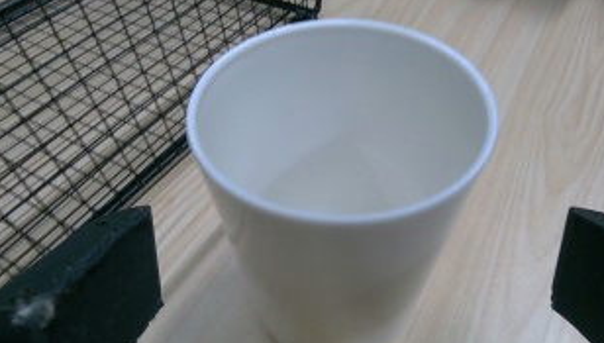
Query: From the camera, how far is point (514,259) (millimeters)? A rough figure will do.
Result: roughly 183mm
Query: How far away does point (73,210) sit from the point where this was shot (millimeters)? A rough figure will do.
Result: roughly 207mm
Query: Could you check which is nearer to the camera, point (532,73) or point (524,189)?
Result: point (524,189)
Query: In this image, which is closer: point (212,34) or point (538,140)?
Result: point (538,140)
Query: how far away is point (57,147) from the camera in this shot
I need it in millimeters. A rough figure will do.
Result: roughly 238mm
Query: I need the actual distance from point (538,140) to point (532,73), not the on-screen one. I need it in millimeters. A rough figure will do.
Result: roughly 63mm
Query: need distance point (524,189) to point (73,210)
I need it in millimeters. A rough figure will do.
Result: roughly 222mm
